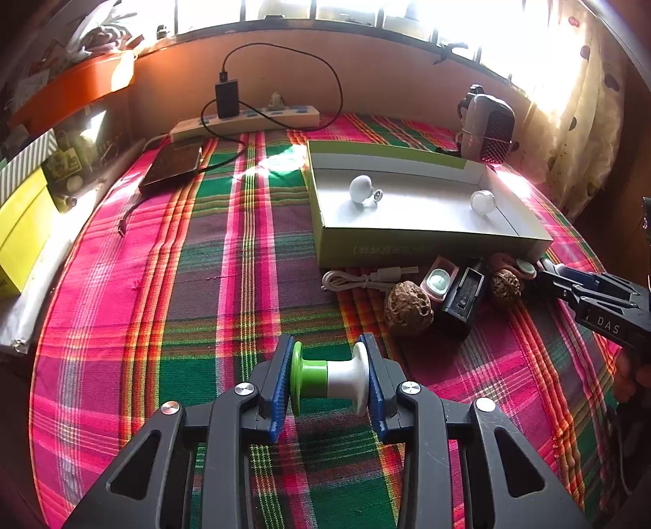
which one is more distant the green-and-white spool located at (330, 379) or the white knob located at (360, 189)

white knob

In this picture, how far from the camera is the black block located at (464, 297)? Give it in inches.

5.5

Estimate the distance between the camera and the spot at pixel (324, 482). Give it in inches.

3.5

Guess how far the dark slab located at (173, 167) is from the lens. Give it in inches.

9.4

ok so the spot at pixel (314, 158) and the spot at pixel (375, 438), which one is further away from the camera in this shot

spot at pixel (314, 158)

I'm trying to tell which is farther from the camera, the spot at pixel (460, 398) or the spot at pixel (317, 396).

spot at pixel (460, 398)

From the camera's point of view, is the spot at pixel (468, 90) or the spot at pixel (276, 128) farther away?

spot at pixel (468, 90)

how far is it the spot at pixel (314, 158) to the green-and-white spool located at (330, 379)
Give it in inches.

8.9

